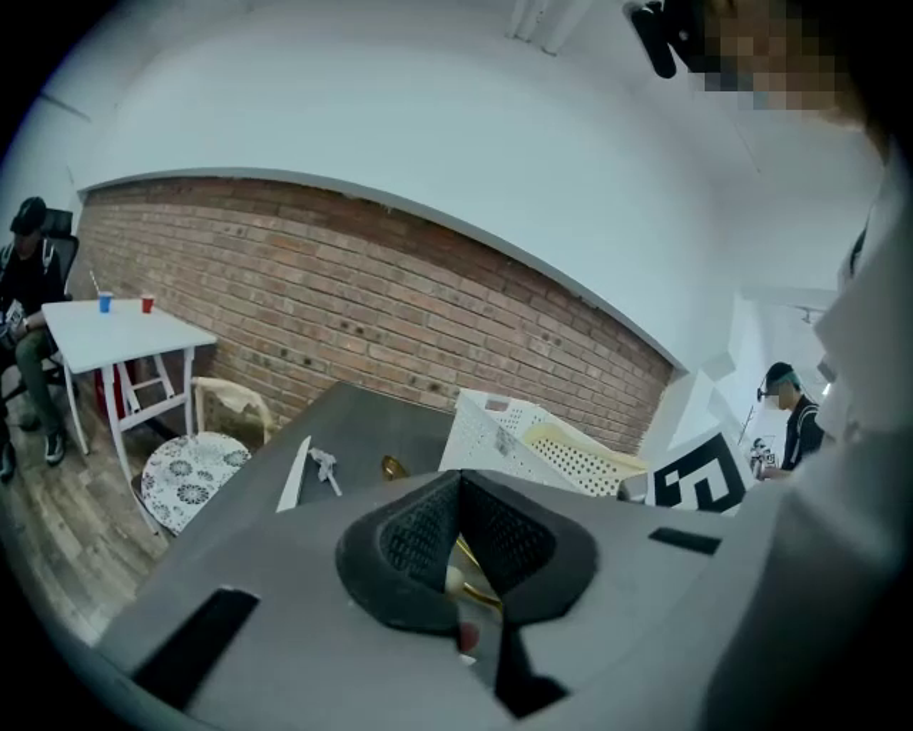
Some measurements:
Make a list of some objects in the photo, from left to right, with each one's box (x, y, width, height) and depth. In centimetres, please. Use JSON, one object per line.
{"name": "small white plastic object", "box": [310, 448, 32, 49], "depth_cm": 33.8}
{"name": "gold spoon", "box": [381, 455, 121, 156], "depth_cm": 42.8}
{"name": "white plastic basket", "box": [439, 390, 209, 107], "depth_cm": 29.8}

